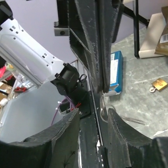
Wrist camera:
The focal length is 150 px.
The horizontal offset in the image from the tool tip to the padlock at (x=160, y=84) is 184 mm to the right.
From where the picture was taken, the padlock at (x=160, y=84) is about 447 mm away.
